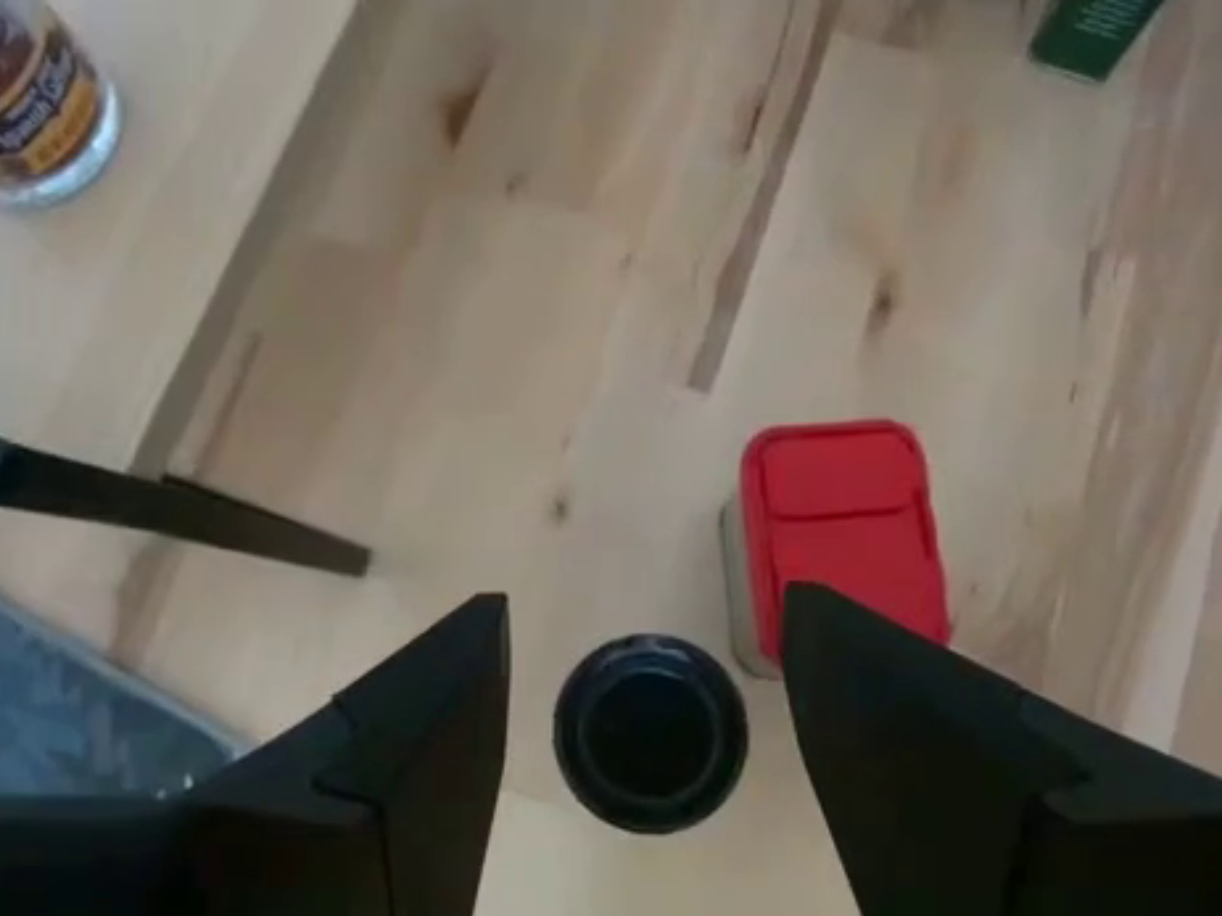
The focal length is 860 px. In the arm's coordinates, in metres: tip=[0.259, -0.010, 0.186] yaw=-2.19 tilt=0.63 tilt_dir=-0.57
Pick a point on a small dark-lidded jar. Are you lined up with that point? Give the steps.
Small dark-lidded jar: at (653, 732)
Spot straight below the gripper: (626, 677)
Offset right in the picture ≈ 0.005 m
Offset up in the picture ≈ -0.012 m
Picture right, in the arm's axes = (cos(yaw), sin(yaw)) = (cos(-2.19), sin(-2.19)) = (-0.580, -0.814)
Picture up, in the arm's axes = (-sin(yaw), cos(yaw)) = (0.814, -0.580)
Move = offset right × picture right + offset up × picture up = 0.005 × (-0.580, -0.814) + (-0.012) × (0.814, -0.580) = (-0.013, 0.003) m
New position = tip + move = (0.259, -0.010) + (-0.013, 0.003) = (0.246, -0.007) m
Length of the move = √((-0.013)² + 0.003²) = 0.013 m
Lined up (within 0.02 m)? 0.013 < 0.02, so yes
